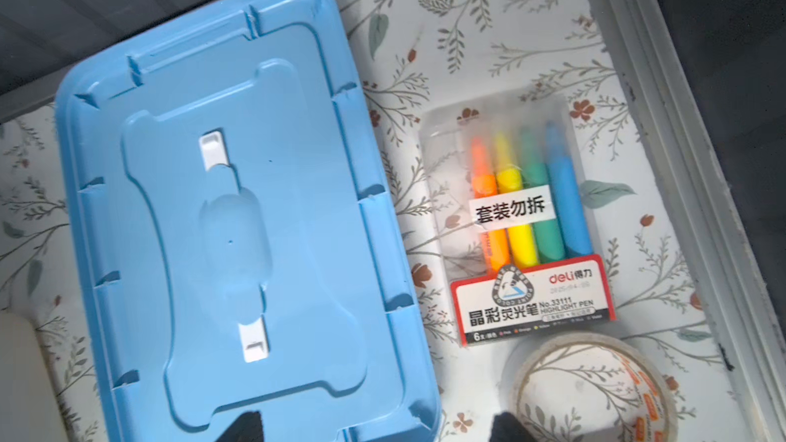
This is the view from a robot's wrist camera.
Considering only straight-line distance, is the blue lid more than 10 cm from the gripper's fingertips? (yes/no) yes
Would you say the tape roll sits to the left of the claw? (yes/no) no
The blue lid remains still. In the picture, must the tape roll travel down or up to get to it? up
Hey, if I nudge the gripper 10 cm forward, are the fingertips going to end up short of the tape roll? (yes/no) no
